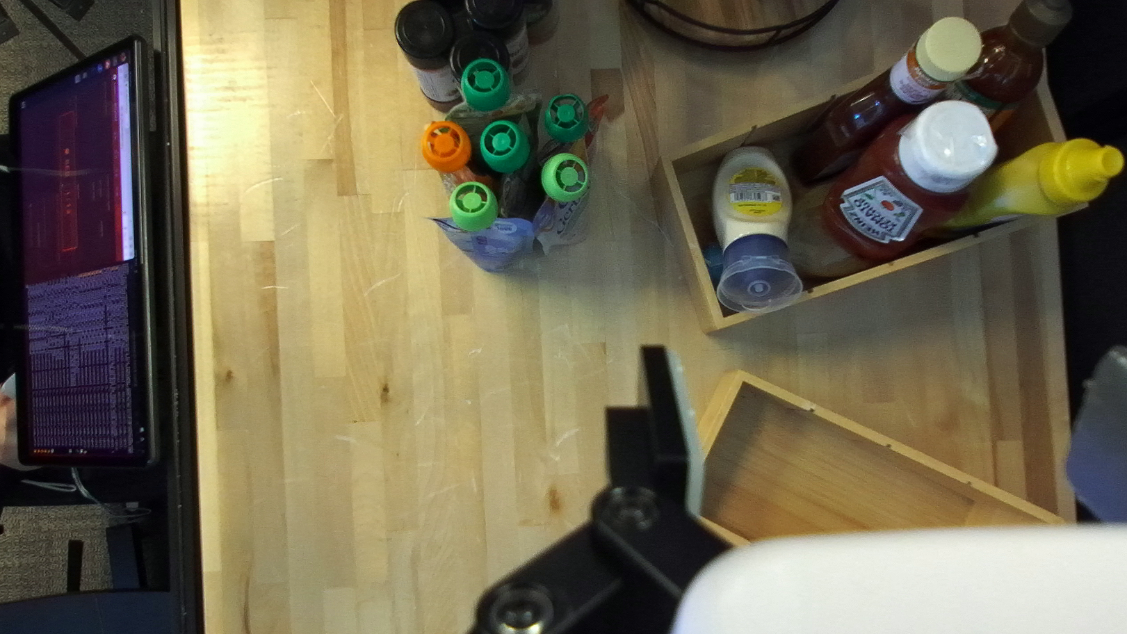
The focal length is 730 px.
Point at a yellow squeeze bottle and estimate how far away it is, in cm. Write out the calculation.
Position in the image: (1043, 183)
Edge pixels: (1023, 154), (1033, 214)
Size in the image = √((1033 − 1023)² + (214 − 154)²) = 61 px
Actual size ≈ 4.1 cm
Distance = focal length × actual size / size in the image = 730 × 4.1 / 61 = 49.1 cm
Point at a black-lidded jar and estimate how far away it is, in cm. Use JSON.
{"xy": [427, 35], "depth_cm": 53.2}
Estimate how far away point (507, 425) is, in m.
0.634
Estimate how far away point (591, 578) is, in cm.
10.0
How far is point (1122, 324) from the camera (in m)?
0.788
